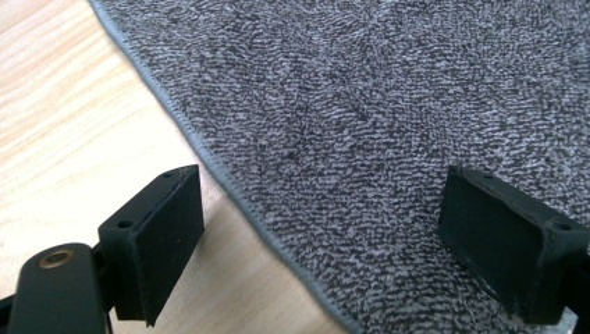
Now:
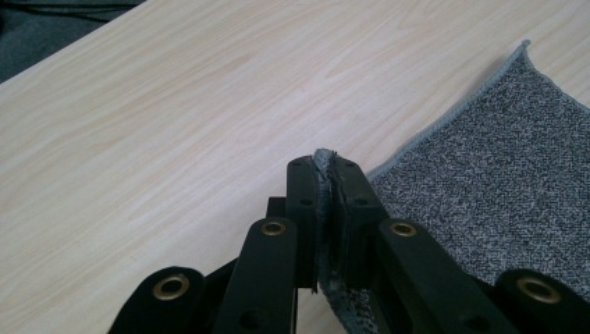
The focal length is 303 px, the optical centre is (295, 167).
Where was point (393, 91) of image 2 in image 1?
out of view
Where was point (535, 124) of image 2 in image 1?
out of view
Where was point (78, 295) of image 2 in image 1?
out of view
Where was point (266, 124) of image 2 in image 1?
out of view
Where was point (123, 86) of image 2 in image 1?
out of view
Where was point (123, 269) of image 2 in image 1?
out of view
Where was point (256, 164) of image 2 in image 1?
out of view
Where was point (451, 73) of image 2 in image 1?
out of view
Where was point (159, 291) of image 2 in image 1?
on the gripper
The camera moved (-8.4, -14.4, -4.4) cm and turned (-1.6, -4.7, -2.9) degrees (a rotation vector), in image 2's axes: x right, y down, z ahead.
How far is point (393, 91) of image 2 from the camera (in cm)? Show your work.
Same point in image 1: out of view, so can't triangulate
Estimated depth ≈ 22.5 cm
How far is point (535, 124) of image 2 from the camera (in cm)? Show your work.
Same point in image 1: out of view, so can't triangulate
Estimated depth ≈ 20.4 cm
